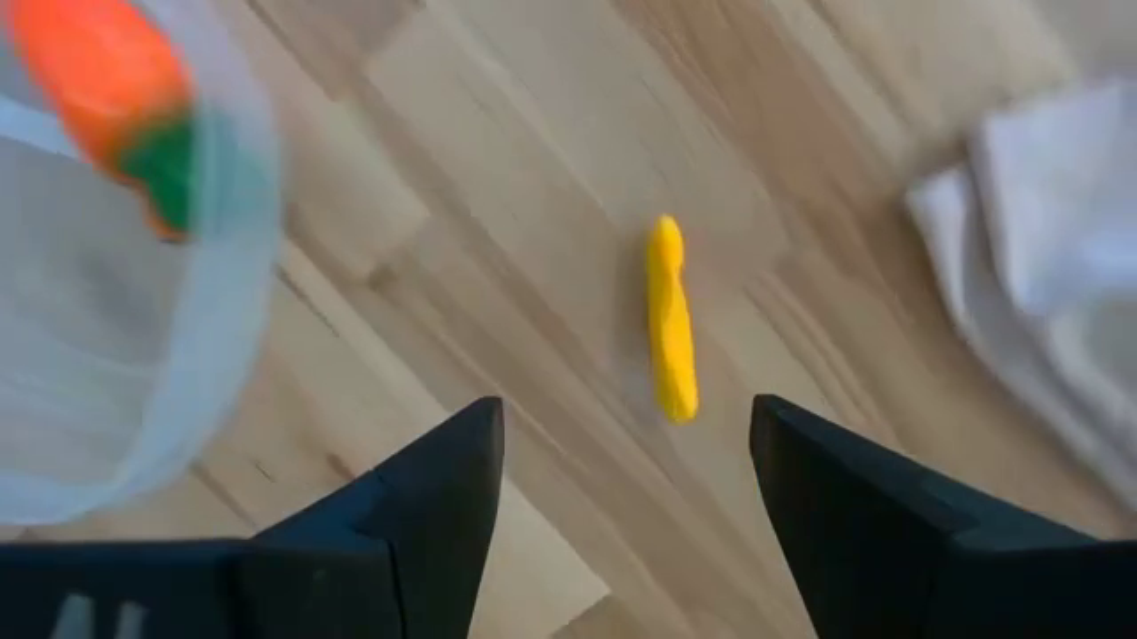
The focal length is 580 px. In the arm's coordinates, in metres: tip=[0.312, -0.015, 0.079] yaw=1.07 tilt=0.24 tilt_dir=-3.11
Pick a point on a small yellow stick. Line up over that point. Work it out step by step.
Small yellow stick: at (670, 323)
Where the gripper would land: (641, 338)
Gap right in the picture ≈ 0.010 m
Gap up in the picture ≈ 0.007 m
Picture right, in the arm's axes = (cos(yaw), sin(yaw)) = (cos(1.07), sin(1.07)) = (0.480, 0.877)
Picture up, in the arm's axes = (-sin(yaw), cos(yaw)) = (-0.877, 0.480)
Move = gap right × picture right + gap up × picture up = 0.010 × (0.480, 0.877) + 0.007 × (-0.877, 0.480) = (-0.001, 0.012) m
Target = tip + move = (0.312, -0.015) + (-0.001, 0.012) = (0.311, -0.003) m
Length of the move = √((-0.001)² + 0.012²) = 0.012 m
Lined up to begin with (within 0.02 m)? 0.012 < 0.02, so yes
